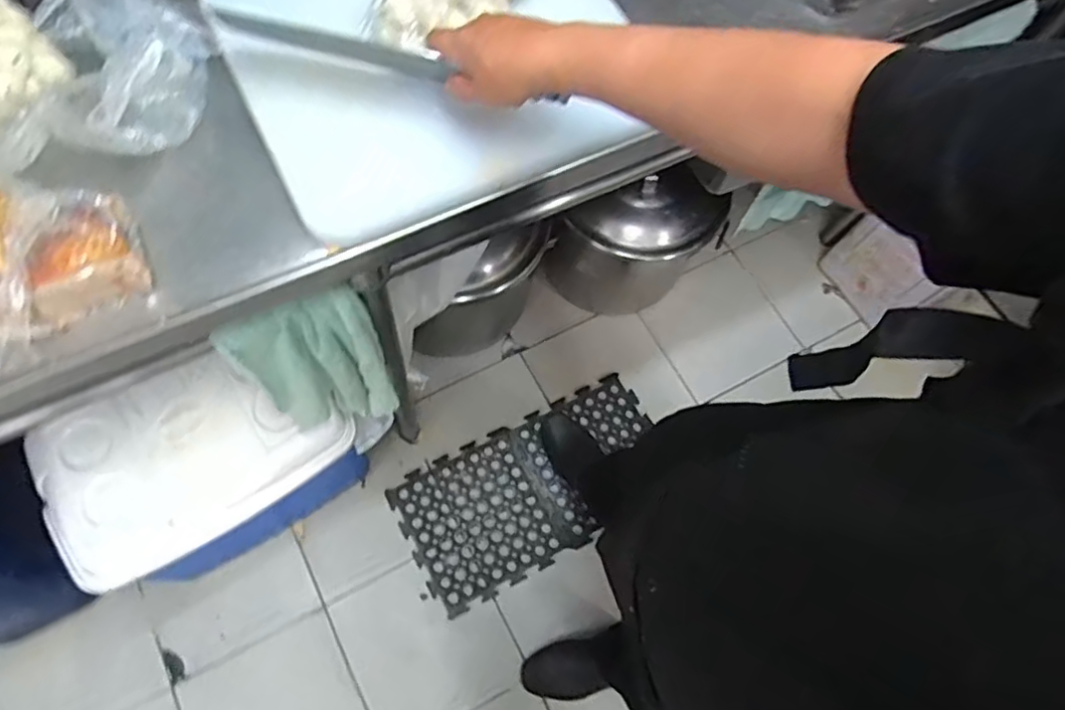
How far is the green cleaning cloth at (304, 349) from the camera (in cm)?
77.6
